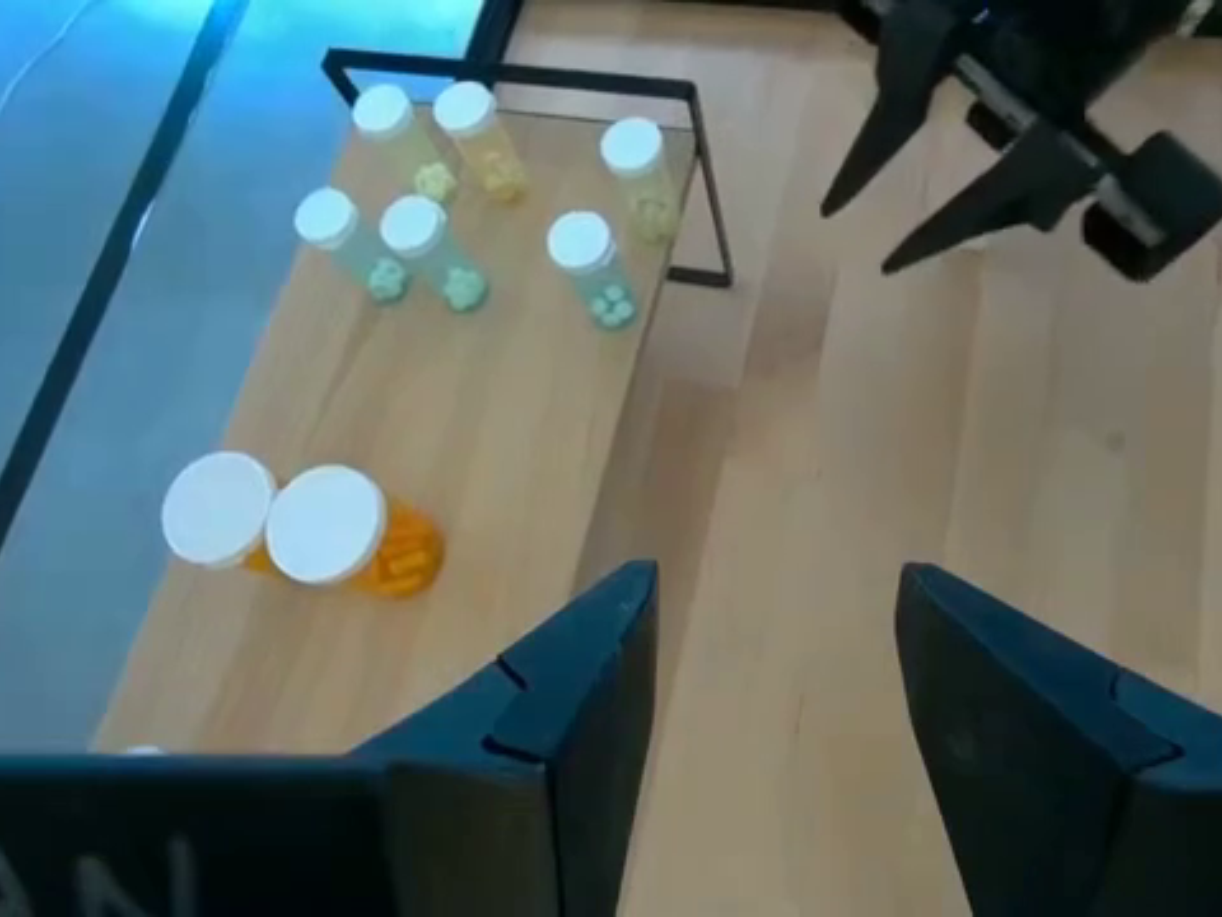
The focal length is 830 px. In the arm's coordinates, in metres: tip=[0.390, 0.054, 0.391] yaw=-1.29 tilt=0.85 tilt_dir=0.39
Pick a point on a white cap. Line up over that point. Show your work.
White cap: at (220, 495)
Going straight down, the gripper lands at: (819, 836)
Gap right in the picture ≈ -0.223 m
Gap up in the picture ≈ 0.108 m
Picture right, in the arm's axes = (cos(yaw), sin(yaw)) = (cos(-1.29), sin(-1.29)) = (0.277, -0.961)
Picture up, in the arm's axes = (-sin(yaw), cos(yaw)) = (0.961, 0.277)
Move = gap right × picture right + gap up × picture up = -0.223 × (0.277, -0.961) + 0.108 × (0.961, 0.277) = (0.042, 0.244) m
Goal = tip + move = (0.390, 0.054) + (0.042, 0.244) = (0.432, 0.298) m
Length of the move = √(0.042² + 0.244²) = 0.248 m
Already lined up (within 0.02 m)? 0.248 ≥ 0.02, so no
